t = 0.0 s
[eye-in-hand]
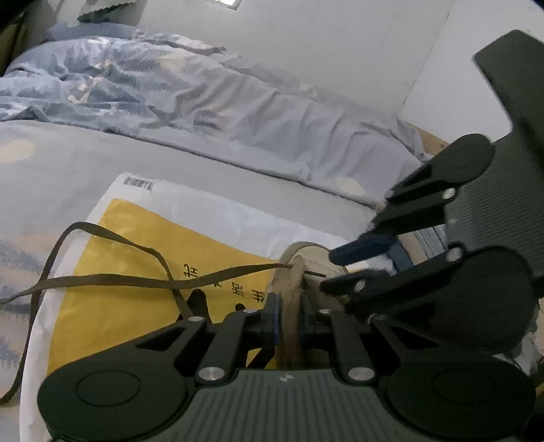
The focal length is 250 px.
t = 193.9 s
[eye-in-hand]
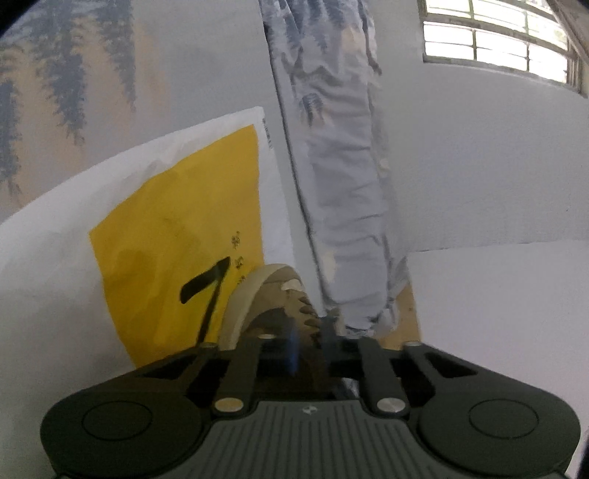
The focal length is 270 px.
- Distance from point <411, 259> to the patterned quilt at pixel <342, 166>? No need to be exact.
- Roughly 108 centimeters.
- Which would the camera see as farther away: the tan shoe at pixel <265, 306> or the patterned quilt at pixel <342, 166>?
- The patterned quilt.
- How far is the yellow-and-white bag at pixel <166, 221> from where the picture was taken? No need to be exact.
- Roughly 11 centimeters.
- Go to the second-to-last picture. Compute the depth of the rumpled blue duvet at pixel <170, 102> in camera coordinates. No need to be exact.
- Roughly 54 centimeters.
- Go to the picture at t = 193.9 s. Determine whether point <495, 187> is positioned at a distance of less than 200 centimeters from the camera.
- Yes.
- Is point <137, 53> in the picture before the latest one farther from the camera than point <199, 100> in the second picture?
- Yes.
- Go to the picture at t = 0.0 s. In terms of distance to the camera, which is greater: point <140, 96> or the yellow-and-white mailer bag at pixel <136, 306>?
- Point <140, 96>.
